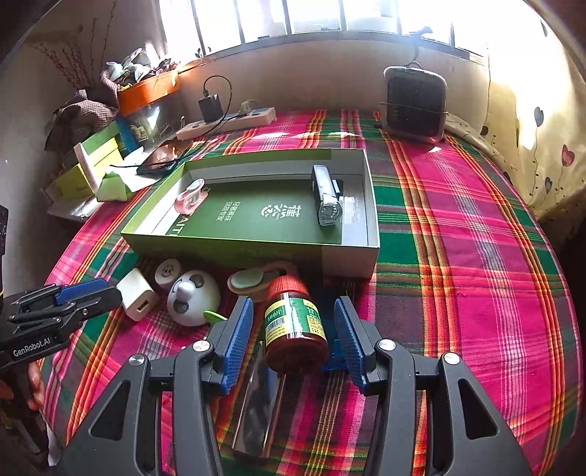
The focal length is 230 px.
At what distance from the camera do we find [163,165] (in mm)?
347

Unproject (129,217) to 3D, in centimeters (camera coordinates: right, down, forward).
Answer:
(-24.6, -4.2, 27.6)

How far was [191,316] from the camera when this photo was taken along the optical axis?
0.471 ft

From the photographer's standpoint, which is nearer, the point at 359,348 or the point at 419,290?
the point at 359,348

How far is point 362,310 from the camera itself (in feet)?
0.473

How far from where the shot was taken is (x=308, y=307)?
0.375 ft

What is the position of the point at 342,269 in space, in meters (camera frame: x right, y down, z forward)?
(0.036, 0.017, 0.155)

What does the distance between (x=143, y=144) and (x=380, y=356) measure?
779mm

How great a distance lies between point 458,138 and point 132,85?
32.36 inches

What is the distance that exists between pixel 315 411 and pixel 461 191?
0.281 meters

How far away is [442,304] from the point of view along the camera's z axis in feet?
0.440

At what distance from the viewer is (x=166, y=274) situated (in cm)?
16.5

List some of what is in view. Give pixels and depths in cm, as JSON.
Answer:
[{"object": "red-capped bottle", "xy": [293, 322], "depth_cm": 10.1}, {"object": "small heater", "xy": [416, 106], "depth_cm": 27.3}]

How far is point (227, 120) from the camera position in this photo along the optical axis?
43.8cm

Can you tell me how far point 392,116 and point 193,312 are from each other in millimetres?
393

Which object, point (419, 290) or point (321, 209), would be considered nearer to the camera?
point (419, 290)

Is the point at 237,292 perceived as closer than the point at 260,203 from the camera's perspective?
Yes

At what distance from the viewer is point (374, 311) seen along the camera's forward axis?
0.142m
